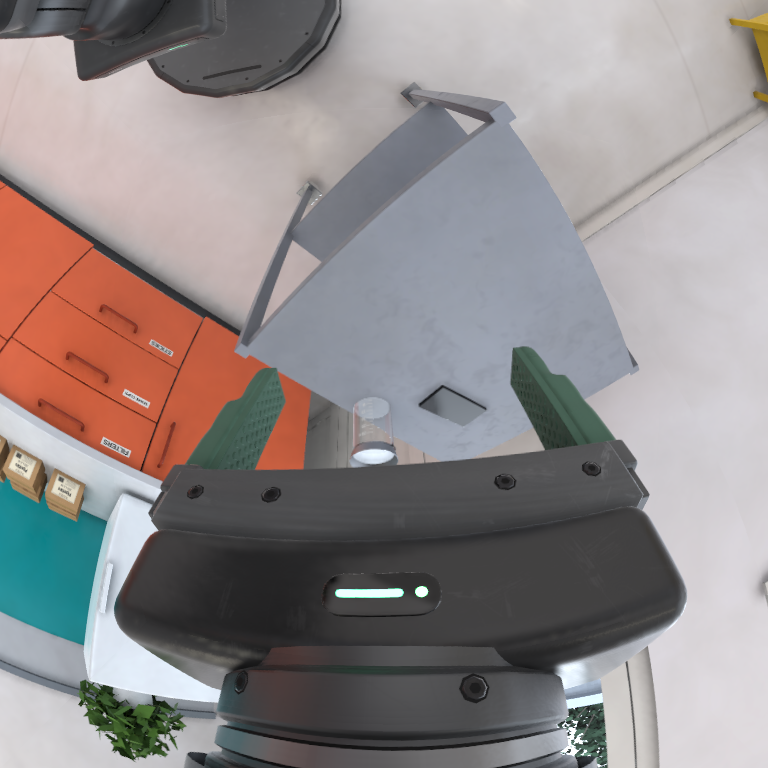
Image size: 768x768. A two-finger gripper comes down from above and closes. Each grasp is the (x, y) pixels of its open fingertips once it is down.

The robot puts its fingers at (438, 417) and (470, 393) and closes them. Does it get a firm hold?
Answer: Yes

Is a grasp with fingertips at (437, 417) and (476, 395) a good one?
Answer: Yes

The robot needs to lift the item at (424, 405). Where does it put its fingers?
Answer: [[439, 418], [469, 392]]

